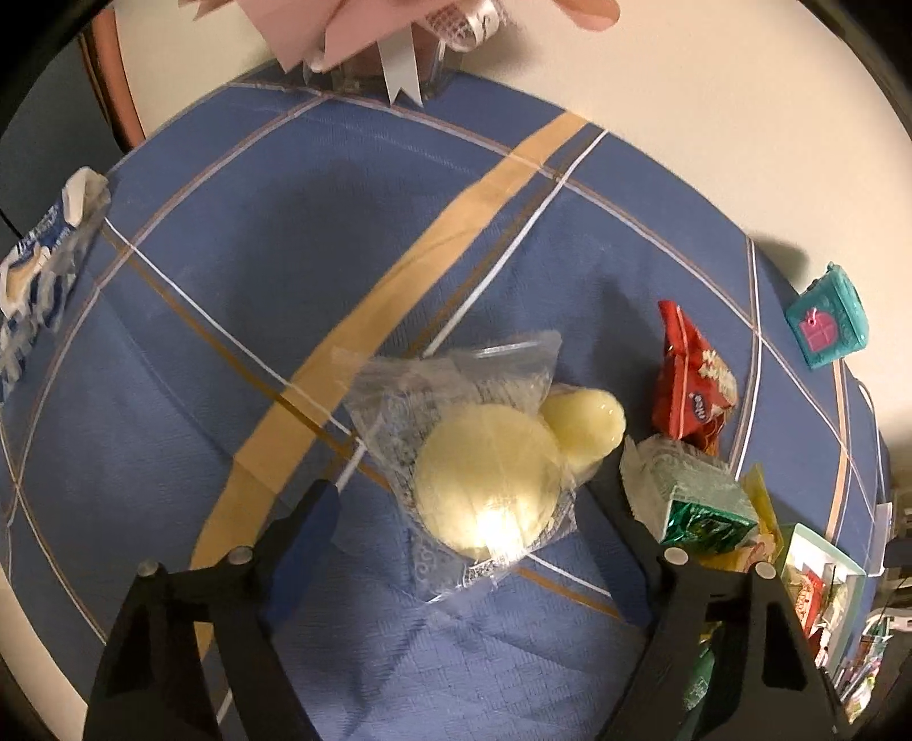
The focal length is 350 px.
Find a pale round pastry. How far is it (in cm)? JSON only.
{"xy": [489, 469], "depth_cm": 10.5}
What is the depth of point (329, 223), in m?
0.174
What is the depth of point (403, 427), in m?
0.113
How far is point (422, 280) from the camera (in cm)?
16.9
